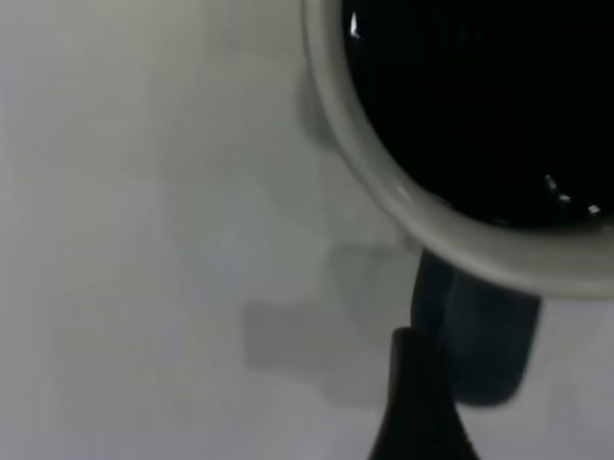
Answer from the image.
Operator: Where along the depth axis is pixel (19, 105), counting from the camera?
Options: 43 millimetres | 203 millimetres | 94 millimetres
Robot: 203 millimetres
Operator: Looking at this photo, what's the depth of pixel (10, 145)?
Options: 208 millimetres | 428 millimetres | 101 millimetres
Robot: 208 millimetres
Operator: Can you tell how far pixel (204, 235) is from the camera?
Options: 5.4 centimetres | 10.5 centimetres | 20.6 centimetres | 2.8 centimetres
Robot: 20.6 centimetres
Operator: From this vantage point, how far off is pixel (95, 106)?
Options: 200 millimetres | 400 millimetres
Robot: 200 millimetres
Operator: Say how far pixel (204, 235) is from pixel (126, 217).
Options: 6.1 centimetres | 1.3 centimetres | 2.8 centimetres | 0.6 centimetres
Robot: 2.8 centimetres
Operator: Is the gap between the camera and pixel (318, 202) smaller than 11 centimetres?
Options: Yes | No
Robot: No
